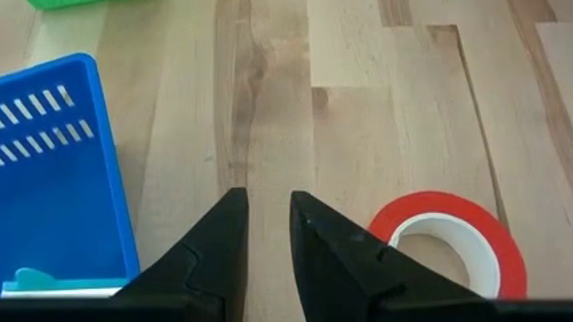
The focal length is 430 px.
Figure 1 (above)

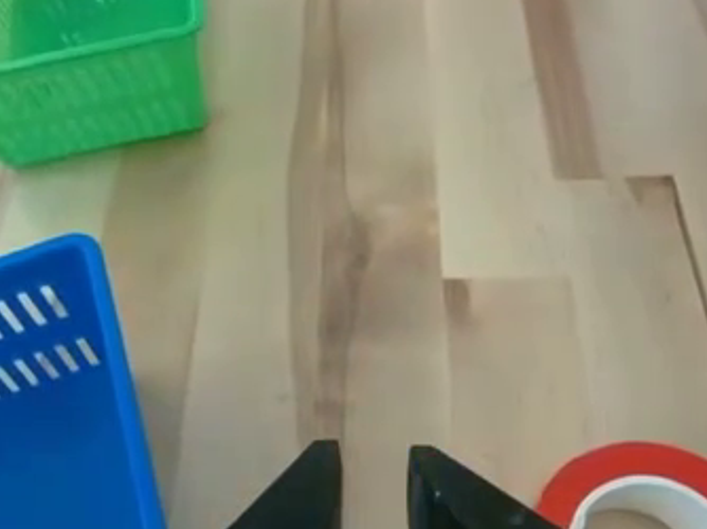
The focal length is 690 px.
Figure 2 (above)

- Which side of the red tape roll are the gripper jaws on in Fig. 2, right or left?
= left
